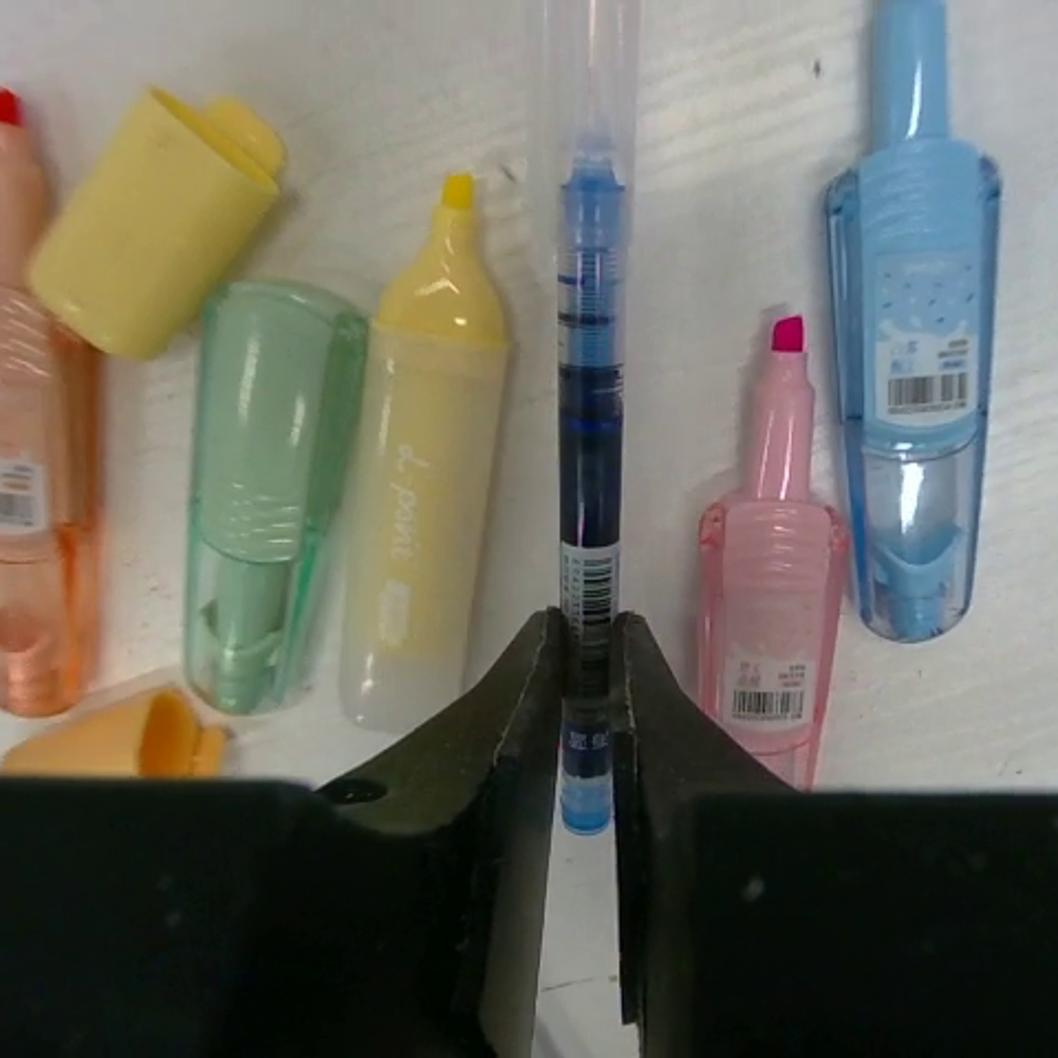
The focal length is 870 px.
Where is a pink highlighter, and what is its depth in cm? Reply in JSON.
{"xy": [770, 541], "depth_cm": 15.5}
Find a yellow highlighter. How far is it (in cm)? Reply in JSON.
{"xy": [437, 362], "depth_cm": 14.5}
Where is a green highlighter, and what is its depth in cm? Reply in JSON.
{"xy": [285, 342], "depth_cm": 14.5}
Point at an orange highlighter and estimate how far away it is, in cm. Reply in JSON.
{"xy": [16, 380], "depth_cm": 14.8}
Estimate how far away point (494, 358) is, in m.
0.15
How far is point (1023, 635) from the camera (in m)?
0.17
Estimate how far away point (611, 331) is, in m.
0.14
